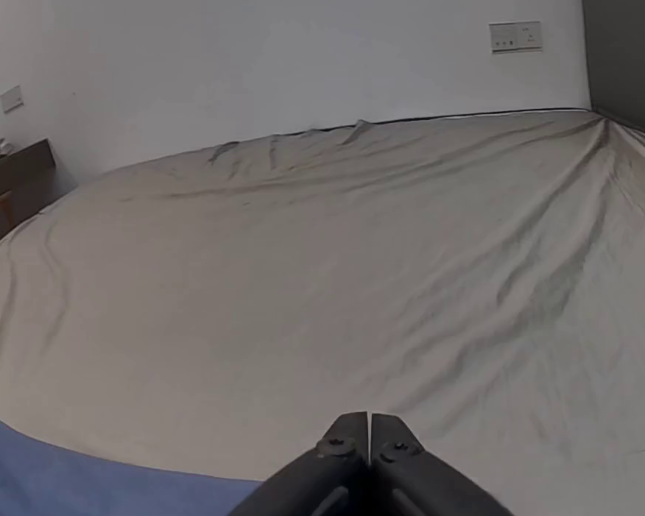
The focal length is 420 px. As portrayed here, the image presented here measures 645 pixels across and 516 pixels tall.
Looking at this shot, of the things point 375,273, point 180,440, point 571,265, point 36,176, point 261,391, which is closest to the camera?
point 180,440

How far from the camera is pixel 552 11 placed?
41.79 inches

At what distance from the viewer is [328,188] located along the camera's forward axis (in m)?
0.844

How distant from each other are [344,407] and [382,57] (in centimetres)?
123.3

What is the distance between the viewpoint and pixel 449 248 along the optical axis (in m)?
0.533

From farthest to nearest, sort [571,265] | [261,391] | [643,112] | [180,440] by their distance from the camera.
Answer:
[643,112] → [571,265] → [261,391] → [180,440]

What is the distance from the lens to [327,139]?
1260 mm

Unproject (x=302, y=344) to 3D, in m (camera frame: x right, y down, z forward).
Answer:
(-0.022, 0.089, 0.425)

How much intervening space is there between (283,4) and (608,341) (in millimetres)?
1371

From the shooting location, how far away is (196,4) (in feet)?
4.200

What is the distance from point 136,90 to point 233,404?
1.513 m

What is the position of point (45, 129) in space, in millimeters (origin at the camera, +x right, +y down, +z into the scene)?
(-1312, -574, 1635)

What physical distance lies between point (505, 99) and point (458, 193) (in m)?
0.799

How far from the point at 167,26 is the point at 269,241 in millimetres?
1168

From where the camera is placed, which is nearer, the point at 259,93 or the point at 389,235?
the point at 389,235

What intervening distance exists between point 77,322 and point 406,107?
1.179 metres

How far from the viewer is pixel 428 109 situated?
1.324 metres

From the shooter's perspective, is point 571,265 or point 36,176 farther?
point 36,176

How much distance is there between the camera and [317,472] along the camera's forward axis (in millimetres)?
79

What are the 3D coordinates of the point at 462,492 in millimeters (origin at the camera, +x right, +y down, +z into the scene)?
(25, 44, 67)

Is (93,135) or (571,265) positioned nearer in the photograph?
(571,265)

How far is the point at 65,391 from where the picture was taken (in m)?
0.423

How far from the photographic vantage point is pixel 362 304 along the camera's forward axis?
0.465 m
